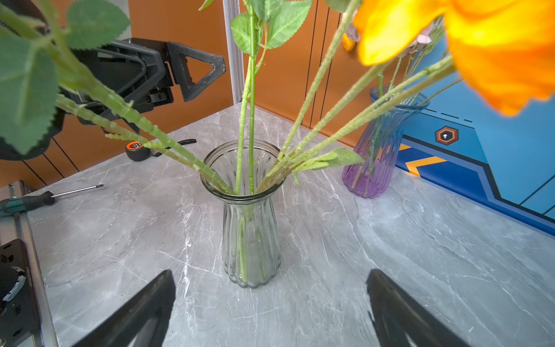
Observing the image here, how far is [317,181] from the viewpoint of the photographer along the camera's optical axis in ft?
1.685

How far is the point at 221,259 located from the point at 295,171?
0.274 metres

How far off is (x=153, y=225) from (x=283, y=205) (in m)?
0.282

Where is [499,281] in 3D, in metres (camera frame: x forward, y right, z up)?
(0.341, 0.401, -0.187)

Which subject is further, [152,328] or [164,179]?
[164,179]

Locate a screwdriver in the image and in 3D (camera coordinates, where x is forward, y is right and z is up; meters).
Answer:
(45, 197), at (0.433, -0.502, -0.062)

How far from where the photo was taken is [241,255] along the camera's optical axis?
0.270m

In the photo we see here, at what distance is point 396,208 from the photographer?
453 millimetres

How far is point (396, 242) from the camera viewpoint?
0.391 metres

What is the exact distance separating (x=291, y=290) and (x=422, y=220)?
328mm

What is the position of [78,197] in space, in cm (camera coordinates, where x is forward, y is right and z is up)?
(46.0, -45.5, -6.7)

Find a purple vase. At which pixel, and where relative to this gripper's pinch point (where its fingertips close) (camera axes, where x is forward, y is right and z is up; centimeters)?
(378, 150), offset (31.8, 22.9, 8.4)

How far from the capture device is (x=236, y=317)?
0.298m

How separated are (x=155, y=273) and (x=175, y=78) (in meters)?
0.306

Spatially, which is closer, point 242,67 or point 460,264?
point 460,264

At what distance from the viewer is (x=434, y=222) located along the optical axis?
16.78 inches

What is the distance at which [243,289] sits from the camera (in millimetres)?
326

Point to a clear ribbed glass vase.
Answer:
(249, 216)

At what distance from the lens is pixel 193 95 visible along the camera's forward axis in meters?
0.254
